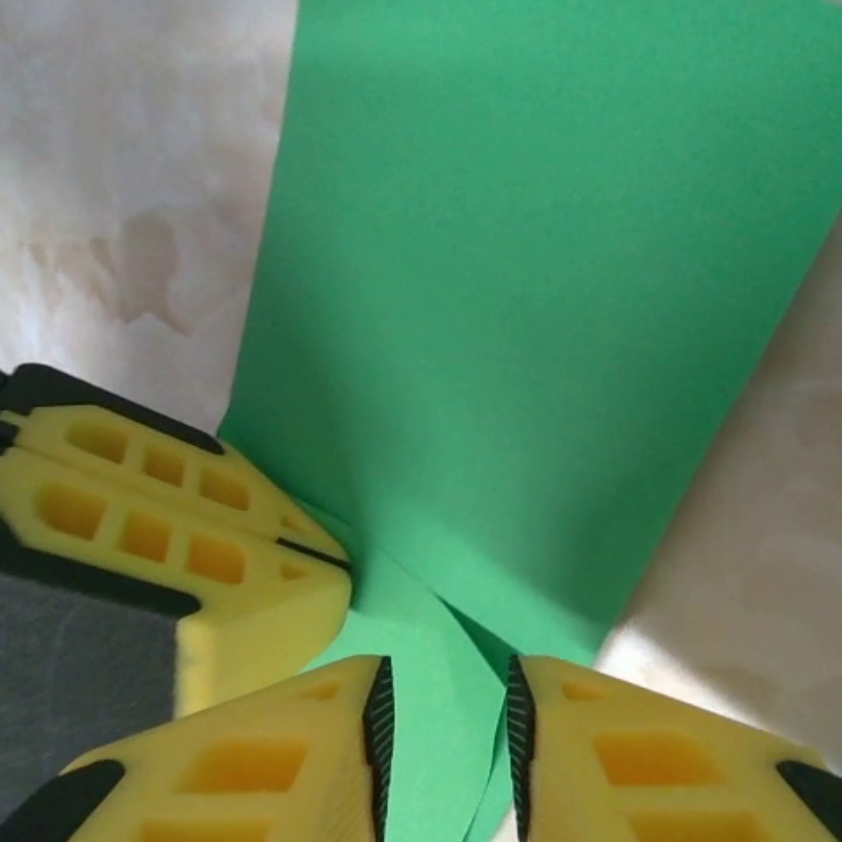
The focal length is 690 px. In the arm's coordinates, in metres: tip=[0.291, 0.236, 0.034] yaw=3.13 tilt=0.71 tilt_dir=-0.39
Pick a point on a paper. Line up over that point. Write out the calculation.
Paper: at (570, 299)
Going straight down, the gripper lands at: (545, 621)
Offset right in the image ≈ 0.003 m
Offset up in the image ≈ 0.051 m
Image right, in the arm's axes = (cos(yaw), sin(yaw)) = (cos(3.13), sin(3.13)) = (-1.000, 0.012)
Image up, in the arm's axes = (-sin(yaw), cos(yaw)) = (-0.012, -1.000)
Move = offset right × image right + offset up × image up = 0.003 × (-1.000, 0.012) + 0.051 × (-0.012, -1.000) = (-0.004, -0.051) m
Target = tip + move = (0.291, 0.236) + (-0.004, -0.051) = (0.287, 0.185) m
Length of the move = √((-0.004)² + (-0.051)²) = 0.051 m
Lined up to begin with (within 0.02 m)? 0.051 ≥ 0.02, so no
